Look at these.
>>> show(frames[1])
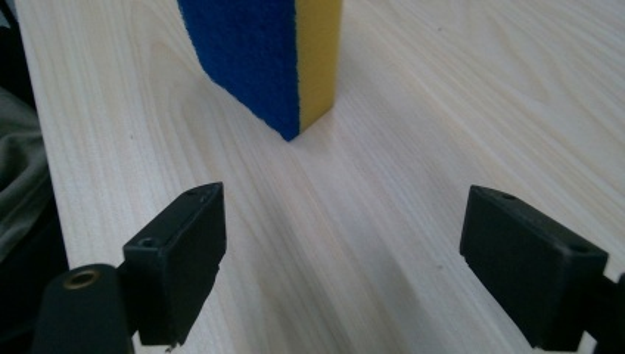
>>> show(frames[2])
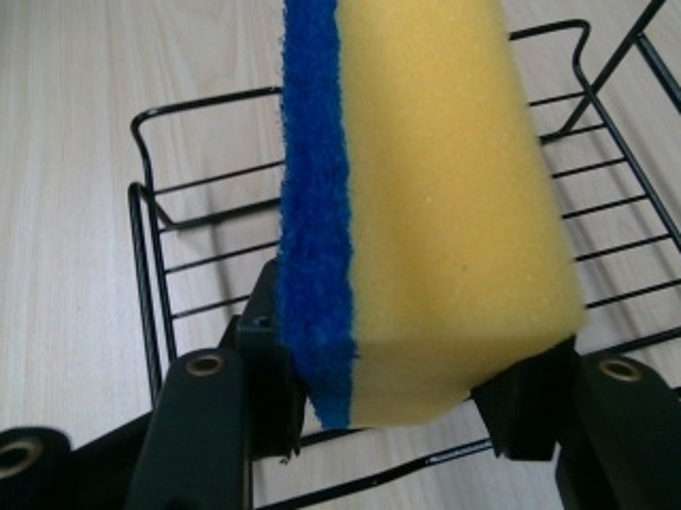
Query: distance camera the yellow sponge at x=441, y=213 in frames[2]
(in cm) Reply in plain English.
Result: It's about 5.9 centimetres away.
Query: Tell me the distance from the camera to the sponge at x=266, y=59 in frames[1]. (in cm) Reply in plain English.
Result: 12.3 centimetres from the camera.
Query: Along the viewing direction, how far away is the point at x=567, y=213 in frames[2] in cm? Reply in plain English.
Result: It's 21.8 centimetres away.
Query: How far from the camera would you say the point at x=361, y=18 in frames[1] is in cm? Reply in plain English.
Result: Somewhere near 19.6 centimetres.
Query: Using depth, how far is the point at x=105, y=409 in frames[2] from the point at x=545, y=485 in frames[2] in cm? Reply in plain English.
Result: approx 17.8 centimetres
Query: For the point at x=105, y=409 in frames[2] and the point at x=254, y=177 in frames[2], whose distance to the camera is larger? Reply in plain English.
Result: Looks like the point at x=254, y=177 in frames[2].
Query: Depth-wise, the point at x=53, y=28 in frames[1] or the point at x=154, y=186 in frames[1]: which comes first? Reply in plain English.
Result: The point at x=154, y=186 in frames[1] is nearer the lens.
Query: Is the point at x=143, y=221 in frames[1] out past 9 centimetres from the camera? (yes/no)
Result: Yes
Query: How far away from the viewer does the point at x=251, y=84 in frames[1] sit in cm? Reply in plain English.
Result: 14.7 centimetres or so.
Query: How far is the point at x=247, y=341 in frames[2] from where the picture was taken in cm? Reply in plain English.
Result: It's roughly 7.4 centimetres from the lens.
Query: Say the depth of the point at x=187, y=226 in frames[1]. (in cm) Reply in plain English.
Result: Looks like 7.1 centimetres.
